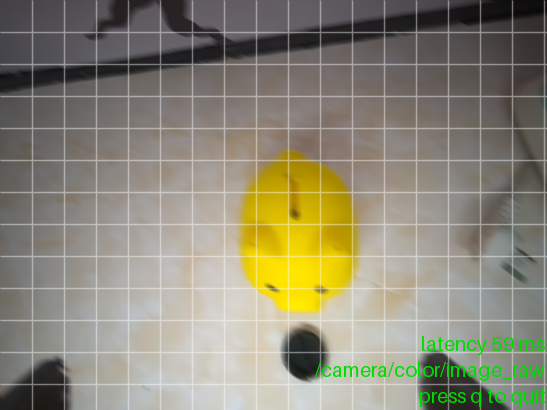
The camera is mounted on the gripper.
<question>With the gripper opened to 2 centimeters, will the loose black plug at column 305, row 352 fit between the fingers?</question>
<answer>no</answer>
